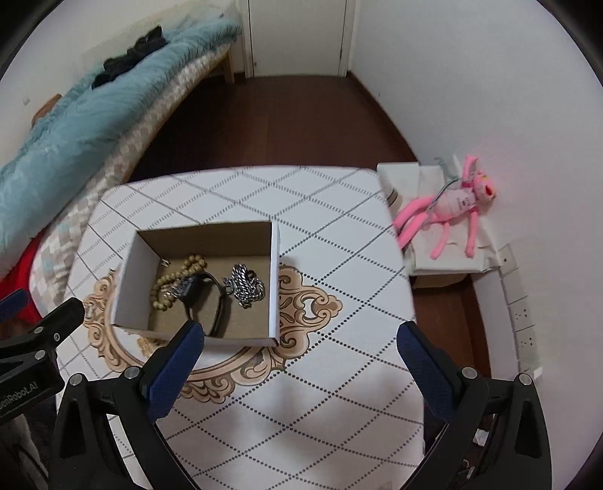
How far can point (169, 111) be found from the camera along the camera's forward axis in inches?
25.04

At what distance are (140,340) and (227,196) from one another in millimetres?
246

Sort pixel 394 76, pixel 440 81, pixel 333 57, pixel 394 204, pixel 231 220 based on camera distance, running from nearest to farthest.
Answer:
pixel 231 220
pixel 394 204
pixel 440 81
pixel 394 76
pixel 333 57

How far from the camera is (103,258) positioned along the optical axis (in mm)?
284

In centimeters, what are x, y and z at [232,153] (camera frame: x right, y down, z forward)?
(-33.9, -51.7, 106.0)

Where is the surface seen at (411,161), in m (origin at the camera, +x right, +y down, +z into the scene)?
(0.566, -0.478, 1.016)

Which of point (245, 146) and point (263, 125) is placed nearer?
point (245, 146)

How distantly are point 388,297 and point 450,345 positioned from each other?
23.96 inches

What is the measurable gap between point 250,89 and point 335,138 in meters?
0.973

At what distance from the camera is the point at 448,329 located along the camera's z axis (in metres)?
0.664

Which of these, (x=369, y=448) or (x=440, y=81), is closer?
(x=369, y=448)

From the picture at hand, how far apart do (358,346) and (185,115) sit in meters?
1.759

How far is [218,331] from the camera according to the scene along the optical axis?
0.246m

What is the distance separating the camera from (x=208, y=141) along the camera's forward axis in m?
1.116

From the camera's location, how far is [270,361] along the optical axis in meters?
0.235

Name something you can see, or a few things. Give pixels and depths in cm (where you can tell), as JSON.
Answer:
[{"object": "silver chain", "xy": [244, 285]}, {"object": "pink plush toy", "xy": [448, 211], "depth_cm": 60.8}, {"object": "cardboard box", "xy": [274, 286], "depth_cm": 20.1}, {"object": "black band", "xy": [211, 301]}]

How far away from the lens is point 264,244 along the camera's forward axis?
270 millimetres

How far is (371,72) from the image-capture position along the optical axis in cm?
123.4
